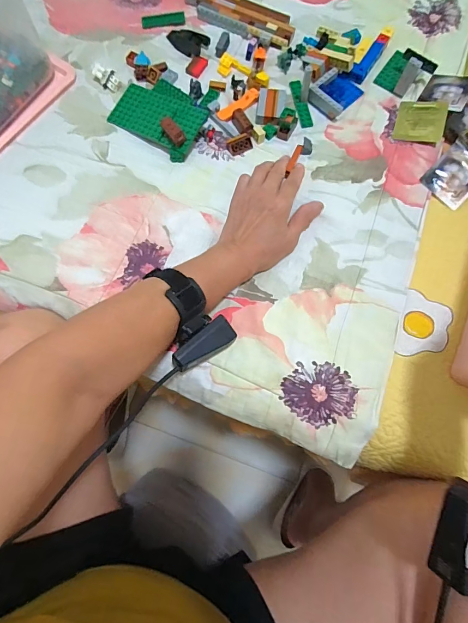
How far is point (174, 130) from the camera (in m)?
0.44
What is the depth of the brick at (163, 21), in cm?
53.2
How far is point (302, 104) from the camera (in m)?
0.50
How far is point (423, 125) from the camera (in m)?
0.47
